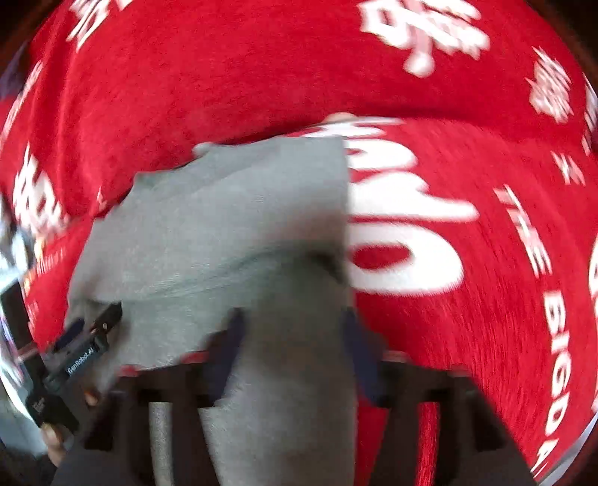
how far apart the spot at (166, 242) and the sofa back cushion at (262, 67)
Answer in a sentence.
I'd say 21.2 cm.
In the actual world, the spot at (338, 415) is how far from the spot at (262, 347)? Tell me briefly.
About 6.2 cm, straight-line.
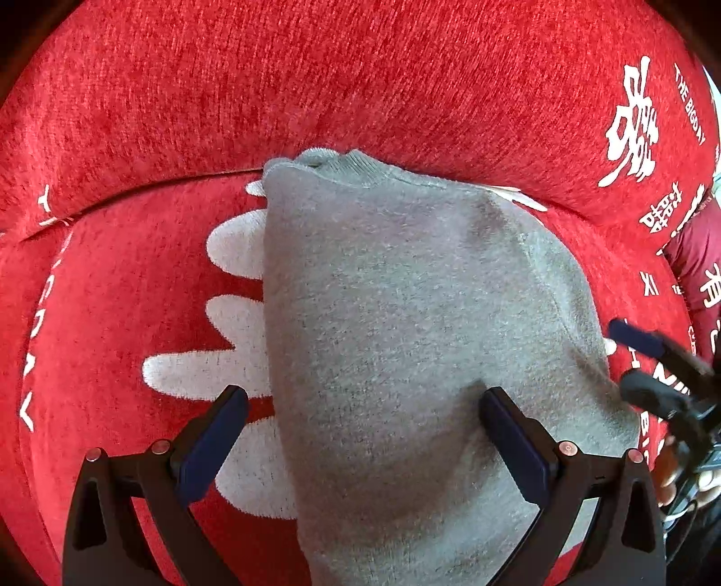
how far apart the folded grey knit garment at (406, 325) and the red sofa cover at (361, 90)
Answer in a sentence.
I'd say 13.3 cm.
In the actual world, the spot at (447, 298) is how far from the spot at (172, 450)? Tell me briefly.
About 14.5 cm, straight-line.
